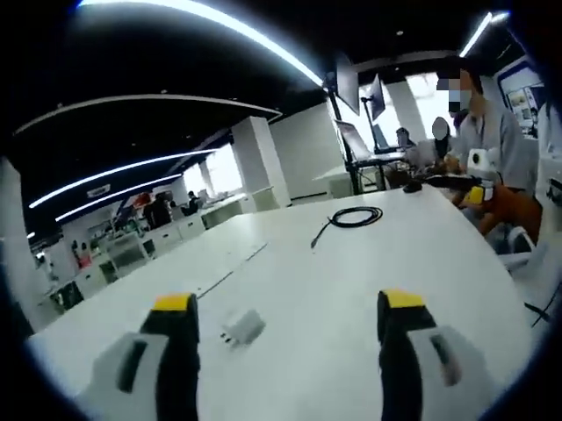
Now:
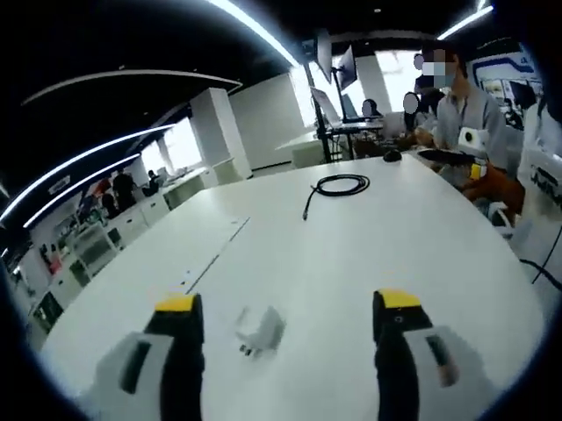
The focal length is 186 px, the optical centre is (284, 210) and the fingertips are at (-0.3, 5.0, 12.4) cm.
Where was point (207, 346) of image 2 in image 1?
[202, 346]
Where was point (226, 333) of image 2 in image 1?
[217, 330]
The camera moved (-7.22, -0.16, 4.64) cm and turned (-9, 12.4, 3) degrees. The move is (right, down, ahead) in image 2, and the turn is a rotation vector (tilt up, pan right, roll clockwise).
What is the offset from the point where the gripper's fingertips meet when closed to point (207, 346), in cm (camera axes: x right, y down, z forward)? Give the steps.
Match in image 1: (202, 346)
Lens distortion: too large to triangulate
Depth by eye ≈ 17.7 cm
Right of the camera ≈ -10.1 cm
Down from the camera ≈ 17.9 cm
Offset = (right, down, depth) - fingertips = (-10.1, 17.9, 17.7) - (-0.3, 5.0, 12.4) = (-9.8, 12.9, 5.3) cm
If I closed now, would that point be between the fingertips? no
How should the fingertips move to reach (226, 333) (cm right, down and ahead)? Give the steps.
Match in image 1: (217, 330)
Lens distortion: noticeable, but triangulation still works here
Corrected for the turn = (217, 330) rotated by (9, -12.4, -3) degrees = (182, 306)
Parallax in x = 182 - 226 = -44 px
Pixels from centre = 182 - 284 = -102 px
Depth = (focal length * move right - pixels from centre * move ahead) / parallax = (186 * (-7.22) - (-102) * 4.64) / (-44) = (-1342.92 - (-473.28)) / (-44) = -869.64 / (-44) = 19.8 cm
Right of the camera ≈ -7.8 cm
Down from the camera ≈ 16.5 cm
Offset = (right, down, depth) - fingertips = (-7.8, 16.5, 19.8) - (-0.3, 5.0, 12.4) = (-7.5, 11.5, 7.4) cm
If I closed now, would that point be between the fingertips? no
